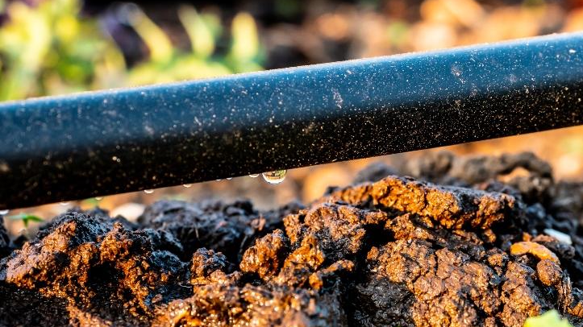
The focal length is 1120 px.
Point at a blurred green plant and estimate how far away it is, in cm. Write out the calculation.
Pixel: (200, 49)
Opposite edges: (131, 70), (258, 43)
Size in the image = √((258 - 131)² + (70 - 43)²) = 130 px
Physical size ≈ 4.6 cm
Depth = focal length × physical size / size in the image = 1120 × 4.6 / 130 = 39.6 cm
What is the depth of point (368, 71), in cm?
22.1
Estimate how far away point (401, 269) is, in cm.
22.3
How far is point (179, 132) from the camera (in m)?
0.214
